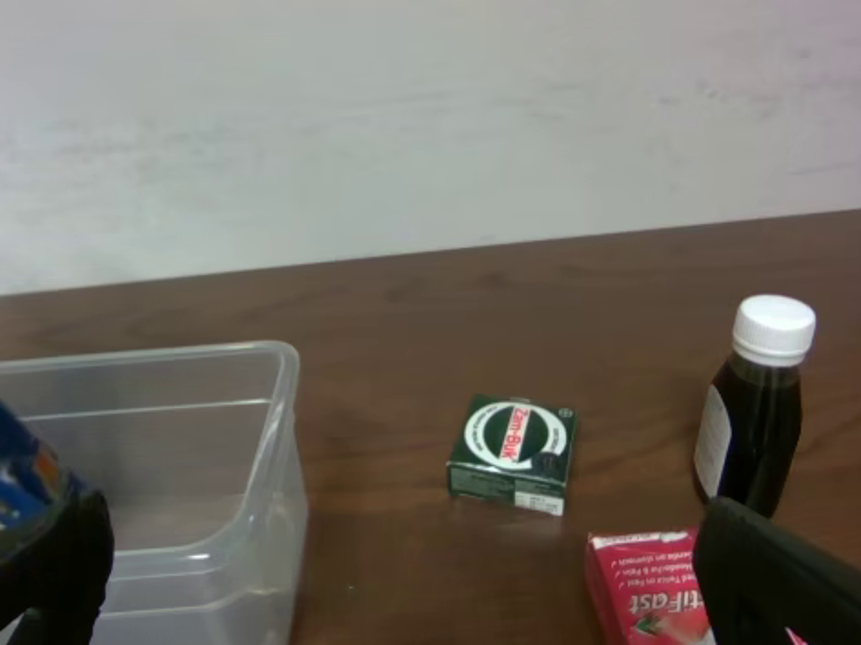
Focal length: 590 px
- Suppose a life-size photo of the small green box @ (510, 456) is scaled to the real-world size of the white cap @ (774, 328). Does it get enlarged?
a. yes
b. no
- b
- If this image were projected onto a see-through screen, is the white cap @ (774, 328) on the right or left for viewers behind the screen?
a. left
b. right
- a
- If held right in front of the wrist camera, which would block more of the view, the white cap @ (774, 328) or the small green box @ (510, 456)?
a. the white cap
b. the small green box
- b
- Suppose the white cap @ (774, 328) moved straight down the image without any sideways drift. Would it end up in the right half of the frame?
a. no
b. yes
- b
